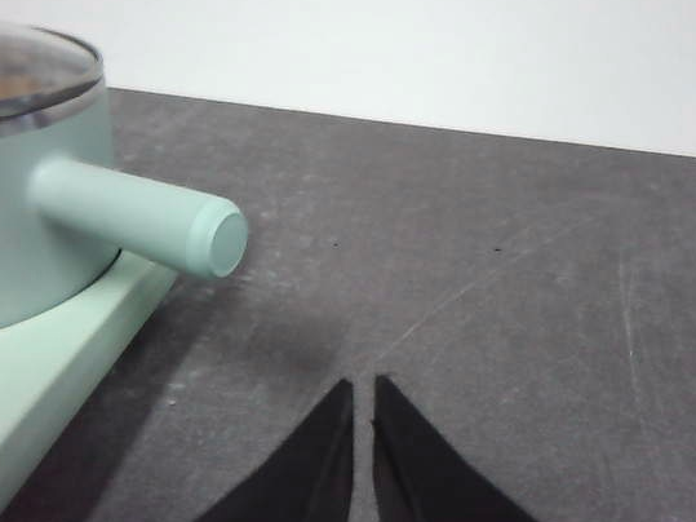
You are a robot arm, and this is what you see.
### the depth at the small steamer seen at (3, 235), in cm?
23.1 centimetres

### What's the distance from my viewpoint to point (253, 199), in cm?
50.1 centimetres

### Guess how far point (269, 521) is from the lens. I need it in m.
0.073 metres

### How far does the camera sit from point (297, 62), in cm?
69.8 centimetres

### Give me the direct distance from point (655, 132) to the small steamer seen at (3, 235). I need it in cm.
68.4 centimetres

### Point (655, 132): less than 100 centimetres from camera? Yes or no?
yes

